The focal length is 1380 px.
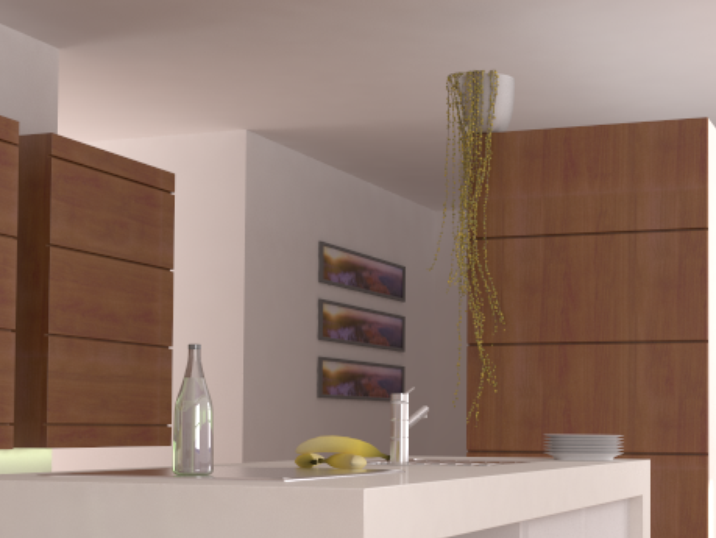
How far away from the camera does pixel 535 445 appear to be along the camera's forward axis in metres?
5.04

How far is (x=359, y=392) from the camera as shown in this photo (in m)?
8.91

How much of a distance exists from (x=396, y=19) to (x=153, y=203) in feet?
4.38

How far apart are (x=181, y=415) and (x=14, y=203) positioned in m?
2.93

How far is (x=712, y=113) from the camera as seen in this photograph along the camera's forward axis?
7.05 m

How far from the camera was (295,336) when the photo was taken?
8.09 m

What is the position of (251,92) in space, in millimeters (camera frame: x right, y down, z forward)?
(-508, -846, 6796)

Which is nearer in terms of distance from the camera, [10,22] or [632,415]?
[632,415]

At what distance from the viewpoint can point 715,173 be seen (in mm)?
5071

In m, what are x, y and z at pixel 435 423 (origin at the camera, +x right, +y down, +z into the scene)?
(0.58, 1.14, 10.19)

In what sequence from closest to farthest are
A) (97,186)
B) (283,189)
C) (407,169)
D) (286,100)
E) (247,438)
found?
(97,186) < (286,100) < (247,438) < (283,189) < (407,169)

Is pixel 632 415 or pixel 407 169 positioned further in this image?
pixel 407 169

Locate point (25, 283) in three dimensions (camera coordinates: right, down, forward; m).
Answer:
(-1.26, 0.06, 5.36)

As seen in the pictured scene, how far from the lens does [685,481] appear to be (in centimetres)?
481

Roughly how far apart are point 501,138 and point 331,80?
151 centimetres

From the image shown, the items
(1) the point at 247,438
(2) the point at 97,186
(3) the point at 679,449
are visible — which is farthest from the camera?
(1) the point at 247,438

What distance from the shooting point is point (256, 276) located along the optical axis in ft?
25.2

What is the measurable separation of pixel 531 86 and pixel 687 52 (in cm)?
87

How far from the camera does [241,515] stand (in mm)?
2121

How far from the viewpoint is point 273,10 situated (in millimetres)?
5462

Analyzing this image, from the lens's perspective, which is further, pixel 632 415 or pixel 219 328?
pixel 219 328

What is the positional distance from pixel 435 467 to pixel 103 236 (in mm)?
2844

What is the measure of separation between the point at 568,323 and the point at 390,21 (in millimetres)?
1444
